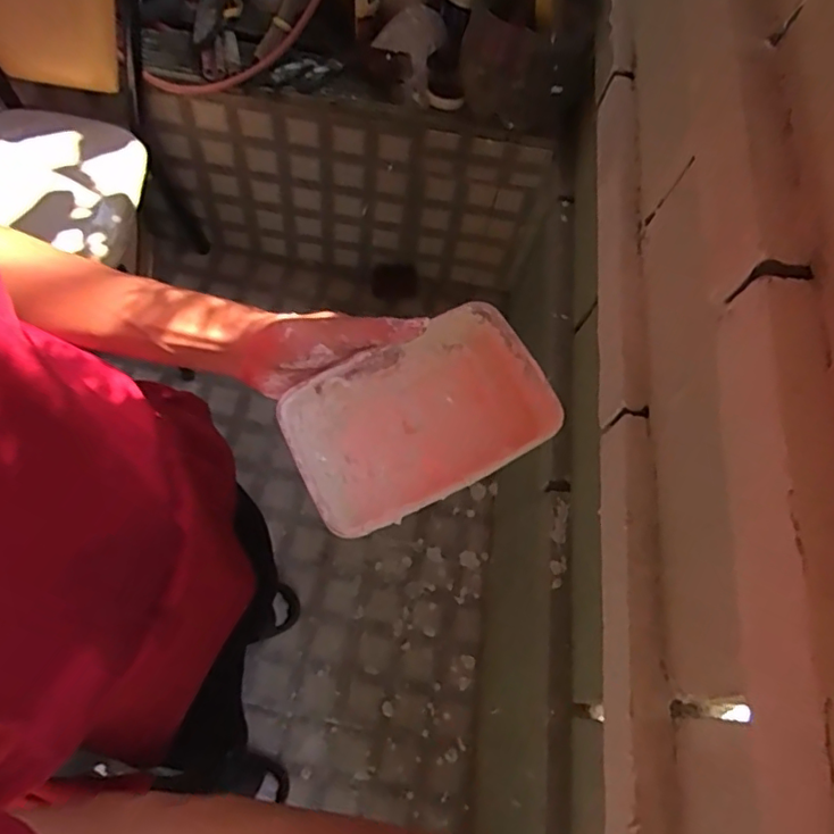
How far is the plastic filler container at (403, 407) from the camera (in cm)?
43.5
